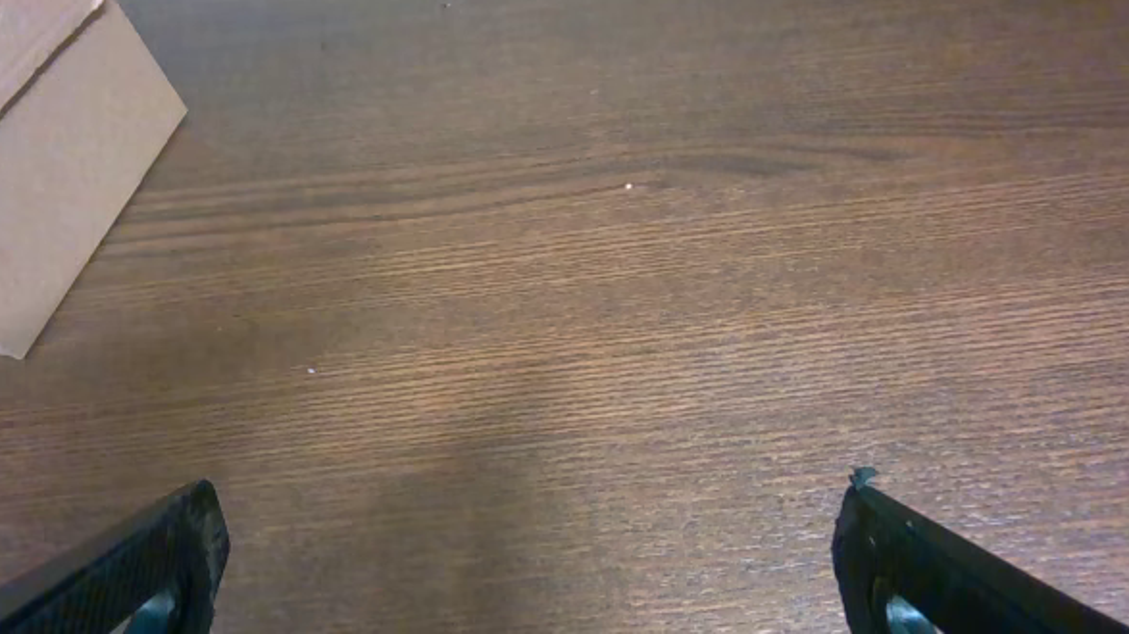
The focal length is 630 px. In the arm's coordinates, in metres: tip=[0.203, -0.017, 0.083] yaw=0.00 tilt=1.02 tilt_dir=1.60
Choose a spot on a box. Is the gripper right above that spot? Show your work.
Box: at (33, 183)
Going straight down, the gripper lands at: (549, 601)
Offset right in the image ≈ -0.182 m
Offset up in the image ≈ 0.130 m
Image right, in the arm's axes = (cos(yaw), sin(yaw)) = (cos(0.00), sin(0.00)) = (1.000, 0.000)
Image up, in the arm's axes = (-sin(yaw), cos(yaw)) = (0.000, 1.000)
Move = offset right × image right + offset up × image up = -0.182 × (1.000, 0.000) + 0.130 × (0.000, 1.000) = (-0.182, 0.130) m
New position = tip + move = (0.203, -0.017) + (-0.182, 0.130) = (0.021, 0.113) m
Distance to move = √((-0.182)² + 0.130²) = 0.224 m
Lined up (within 0.02 m)? 0.224 ≥ 0.02, so no
